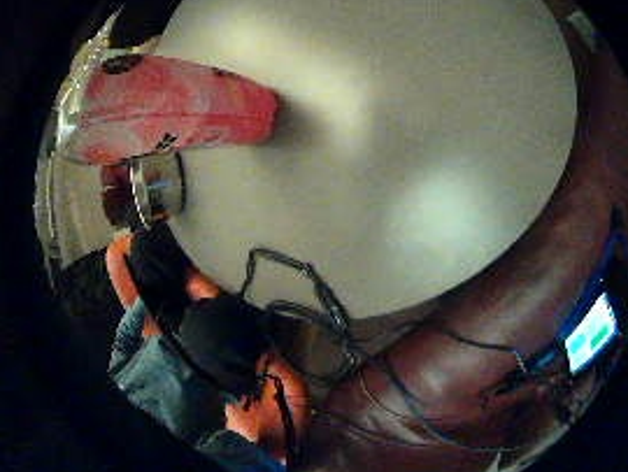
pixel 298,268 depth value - 7 in
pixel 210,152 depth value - 8 in
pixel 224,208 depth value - 9 in
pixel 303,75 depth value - 4 in
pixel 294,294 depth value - 9 in
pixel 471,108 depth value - 2 in
